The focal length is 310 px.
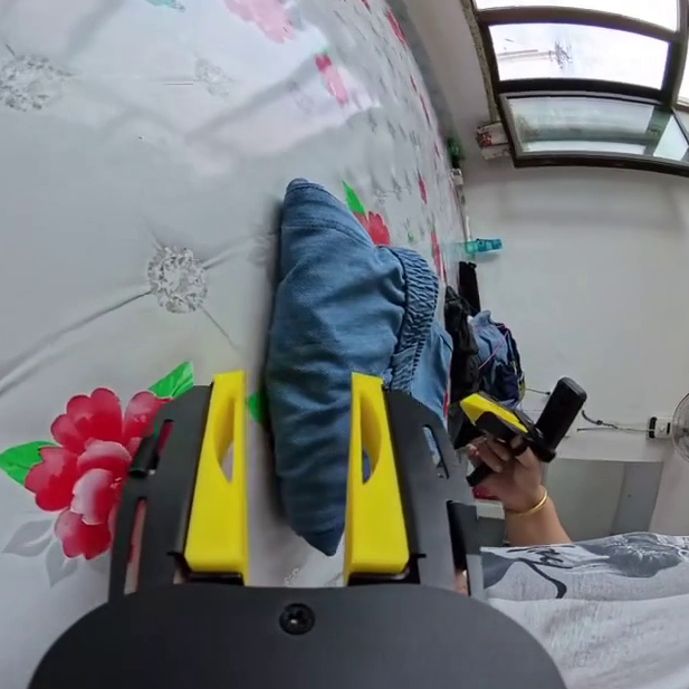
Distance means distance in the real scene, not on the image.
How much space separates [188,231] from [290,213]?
8.7cm

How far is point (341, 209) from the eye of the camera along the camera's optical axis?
23.8 centimetres

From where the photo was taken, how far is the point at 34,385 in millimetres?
85

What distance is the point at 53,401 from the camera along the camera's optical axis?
0.092 m

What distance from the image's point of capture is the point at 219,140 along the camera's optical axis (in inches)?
7.24

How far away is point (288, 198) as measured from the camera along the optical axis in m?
0.231

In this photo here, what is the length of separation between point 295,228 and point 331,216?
30 mm

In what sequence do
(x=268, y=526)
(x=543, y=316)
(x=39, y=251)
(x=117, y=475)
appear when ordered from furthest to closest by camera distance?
(x=543, y=316) > (x=268, y=526) > (x=117, y=475) > (x=39, y=251)

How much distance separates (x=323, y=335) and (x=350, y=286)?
0.152 ft

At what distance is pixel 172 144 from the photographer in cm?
15.1

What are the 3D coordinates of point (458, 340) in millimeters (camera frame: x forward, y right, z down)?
(1082, 403, -21)

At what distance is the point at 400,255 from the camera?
1.006ft

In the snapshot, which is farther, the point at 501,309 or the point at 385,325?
the point at 501,309

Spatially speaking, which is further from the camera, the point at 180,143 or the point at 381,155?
the point at 381,155

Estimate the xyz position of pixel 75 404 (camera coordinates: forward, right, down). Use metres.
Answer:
(0.101, -0.115, 0.023)

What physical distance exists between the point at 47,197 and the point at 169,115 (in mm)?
97

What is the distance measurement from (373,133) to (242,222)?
1.362 ft

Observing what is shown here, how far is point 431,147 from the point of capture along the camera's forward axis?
1.178 metres

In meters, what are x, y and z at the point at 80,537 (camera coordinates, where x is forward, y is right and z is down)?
(0.090, -0.117, 0.085)

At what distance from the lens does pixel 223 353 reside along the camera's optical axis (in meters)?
0.183

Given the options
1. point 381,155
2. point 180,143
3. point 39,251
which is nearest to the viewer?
point 39,251

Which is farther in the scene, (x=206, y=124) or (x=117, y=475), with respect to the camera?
(x=206, y=124)

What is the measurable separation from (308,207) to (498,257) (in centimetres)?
226.2
